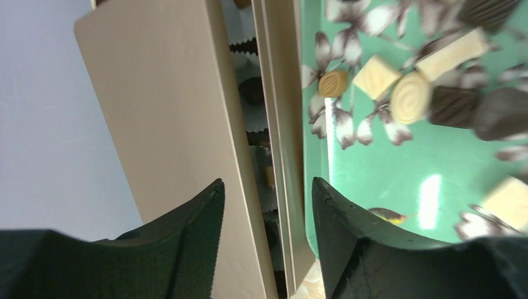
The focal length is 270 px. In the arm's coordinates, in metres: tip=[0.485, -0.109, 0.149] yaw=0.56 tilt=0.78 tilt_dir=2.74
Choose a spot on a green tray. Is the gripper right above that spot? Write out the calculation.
Green tray: pixel (422, 174)
Spot straight below the gripper: (329, 143)
Offset right in the image ≈ 0.078 m
Offset up in the image ≈ -0.016 m
Image right, in the arm's axes = (cos(yaw), sin(yaw)) = (cos(0.56), sin(0.56)) = (0.847, 0.531)
Image up, in the arm's axes = (-sin(yaw), cos(yaw)) = (-0.531, 0.847)
Move = offset right × image right + offset up × image up = 0.078 × (0.847, 0.531) + (-0.016) × (-0.531, 0.847) = (0.075, 0.028) m
Target = tip + move = (0.485, -0.109) + (0.075, 0.028) = (0.560, -0.081) m
Distance to move = √(0.075² + 0.028²) = 0.080 m
Lined up (within 0.02 m)? 0.080 ≥ 0.02, so no
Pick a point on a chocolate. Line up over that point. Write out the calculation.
Chocolate: pixel (501, 113)
Spot straight below the gripper: (329, 143)
Offset right in the image ≈ 0.113 m
Offset up in the image ≈ 0.037 m
Image right, in the arm's axes = (cos(yaw), sin(yaw)) = (cos(0.56), sin(0.56)) = (0.847, 0.531)
Image up, in the arm's axes = (-sin(yaw), cos(yaw)) = (-0.531, 0.847)
Move = offset right × image right + offset up × image up = 0.113 × (0.847, 0.531) + 0.037 × (-0.531, 0.847) = (0.076, 0.091) m
Target = tip + move = (0.485, -0.109) + (0.076, 0.091) = (0.561, -0.018) m
Distance to move = √(0.076² + 0.091²) = 0.119 m
Lined up before moving (within 0.02 m)? 0.119 ≥ 0.02, so no
